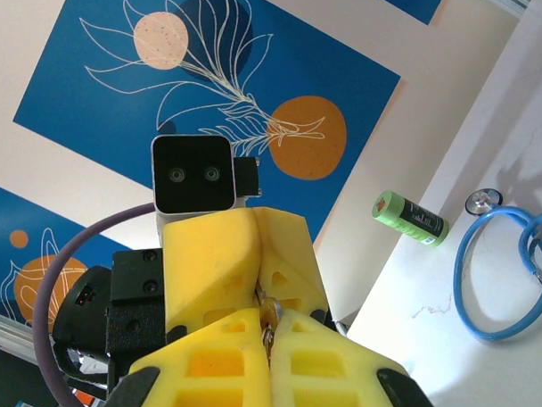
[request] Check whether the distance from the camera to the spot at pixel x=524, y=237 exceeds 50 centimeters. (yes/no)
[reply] no
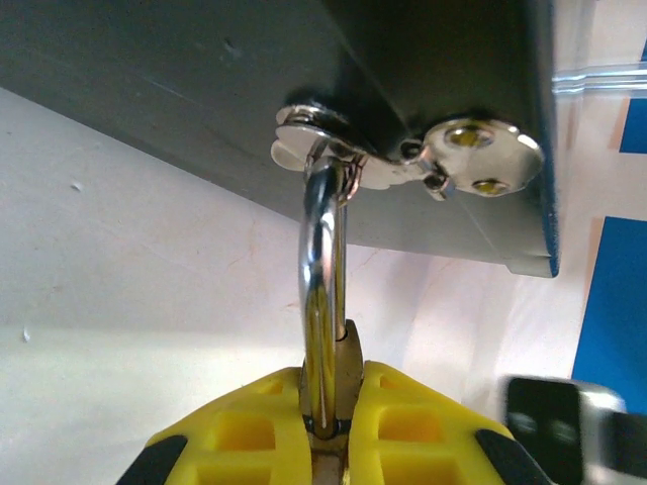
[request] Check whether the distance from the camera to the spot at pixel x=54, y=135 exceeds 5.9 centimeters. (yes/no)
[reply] yes
